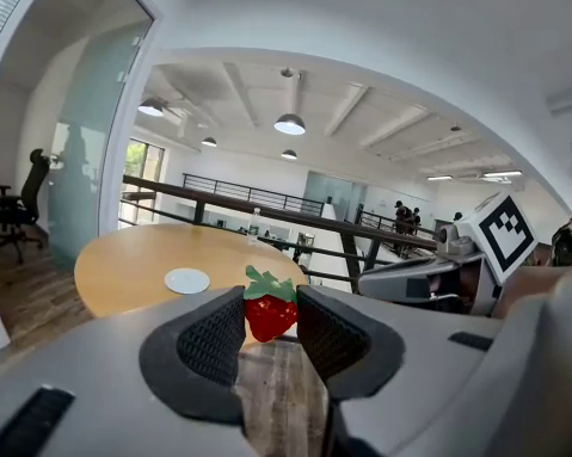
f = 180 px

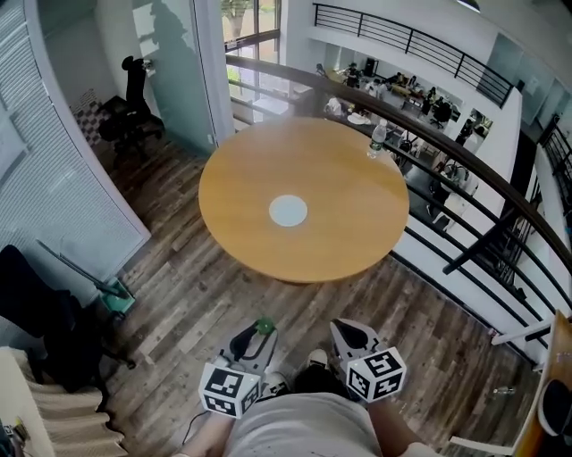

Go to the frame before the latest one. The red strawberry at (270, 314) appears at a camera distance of 0.10 m.
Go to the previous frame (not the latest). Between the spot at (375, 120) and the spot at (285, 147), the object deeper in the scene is the spot at (285, 147).
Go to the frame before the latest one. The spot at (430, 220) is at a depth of 7.05 m.
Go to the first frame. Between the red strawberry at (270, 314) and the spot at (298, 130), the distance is 3.10 m.
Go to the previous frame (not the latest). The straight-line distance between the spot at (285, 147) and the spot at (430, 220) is 7.15 m.
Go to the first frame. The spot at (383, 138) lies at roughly 4.95 m from the camera.
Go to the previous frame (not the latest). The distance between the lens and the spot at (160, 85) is 3.02 m.
